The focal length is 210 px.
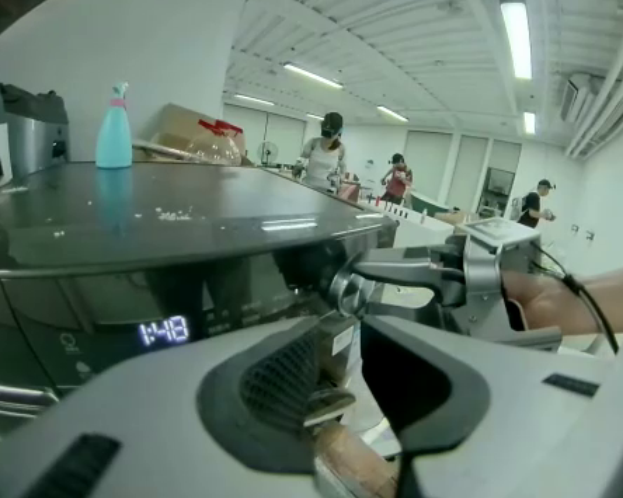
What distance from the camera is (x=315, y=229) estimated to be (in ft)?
0.66

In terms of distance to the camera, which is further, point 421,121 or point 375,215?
point 421,121

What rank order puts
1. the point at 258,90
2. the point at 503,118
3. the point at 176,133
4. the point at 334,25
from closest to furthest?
the point at 176,133
the point at 334,25
the point at 503,118
the point at 258,90

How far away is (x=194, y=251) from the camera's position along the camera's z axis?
0.13 meters

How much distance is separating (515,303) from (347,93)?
5364 mm

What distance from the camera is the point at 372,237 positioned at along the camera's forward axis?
24.7cm

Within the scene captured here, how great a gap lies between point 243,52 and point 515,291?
4.52 m

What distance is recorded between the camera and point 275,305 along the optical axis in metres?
0.18

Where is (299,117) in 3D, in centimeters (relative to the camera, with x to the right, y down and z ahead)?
(-37.9, -335.7, 479.1)

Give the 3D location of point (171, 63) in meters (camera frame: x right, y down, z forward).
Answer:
(-0.919, -1.090, 0.902)

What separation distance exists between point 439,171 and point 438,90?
2.10 m

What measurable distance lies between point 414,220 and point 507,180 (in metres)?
3.42

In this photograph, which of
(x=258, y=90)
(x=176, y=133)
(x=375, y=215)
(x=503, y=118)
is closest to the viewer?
(x=375, y=215)

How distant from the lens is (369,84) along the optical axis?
3.31 m

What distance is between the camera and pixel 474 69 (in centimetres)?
170.4

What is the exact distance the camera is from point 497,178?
373.8 cm

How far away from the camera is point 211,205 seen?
226 millimetres

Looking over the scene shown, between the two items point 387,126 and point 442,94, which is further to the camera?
point 387,126

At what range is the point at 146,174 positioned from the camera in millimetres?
329

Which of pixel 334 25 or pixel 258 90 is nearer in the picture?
pixel 334 25

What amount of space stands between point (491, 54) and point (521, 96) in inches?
43.22

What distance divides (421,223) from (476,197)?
2921 mm

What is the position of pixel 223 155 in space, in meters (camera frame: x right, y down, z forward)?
(-0.377, -0.381, 0.809)
